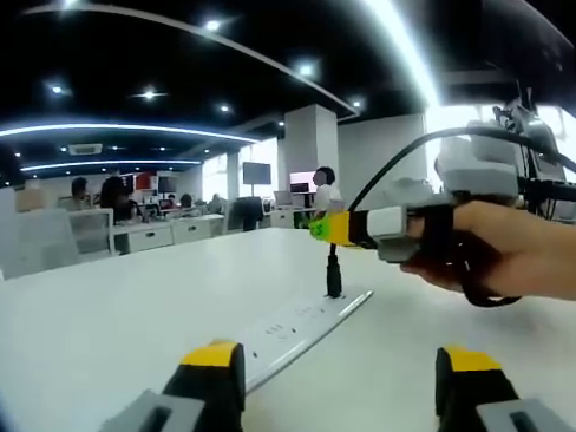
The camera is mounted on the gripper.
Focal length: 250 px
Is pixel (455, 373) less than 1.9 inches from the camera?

No.

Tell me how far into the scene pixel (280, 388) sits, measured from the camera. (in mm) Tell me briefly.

Pixel (280, 388) is at a depth of 124 millimetres.

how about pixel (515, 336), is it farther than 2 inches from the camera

Yes.

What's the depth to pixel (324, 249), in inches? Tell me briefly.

The range from the camera to pixel (324, 249) is 20.7 inches.

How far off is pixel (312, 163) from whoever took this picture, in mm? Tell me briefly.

The camera is separated from pixel (312, 163) by 4065 millimetres.

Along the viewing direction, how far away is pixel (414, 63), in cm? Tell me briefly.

Seen from the camera, pixel (414, 63) lies at a depth of 233.2 centimetres.

